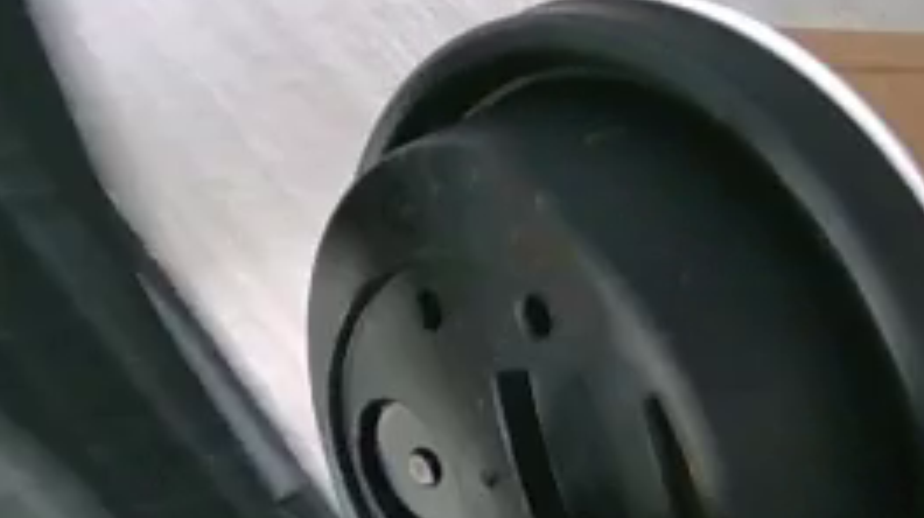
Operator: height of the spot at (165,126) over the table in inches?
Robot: 0.0
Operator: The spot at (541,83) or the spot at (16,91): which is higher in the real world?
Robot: spot at (16,91)
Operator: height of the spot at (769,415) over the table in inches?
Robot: 4.3
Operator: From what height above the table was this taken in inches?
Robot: 7.7
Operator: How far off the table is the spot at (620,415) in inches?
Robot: 4.4
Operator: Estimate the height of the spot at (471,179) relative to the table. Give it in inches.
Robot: 4.4
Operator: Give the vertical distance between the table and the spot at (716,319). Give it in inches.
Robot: 4.3
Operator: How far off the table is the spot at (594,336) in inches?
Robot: 4.4
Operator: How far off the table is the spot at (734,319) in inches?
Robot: 4.2
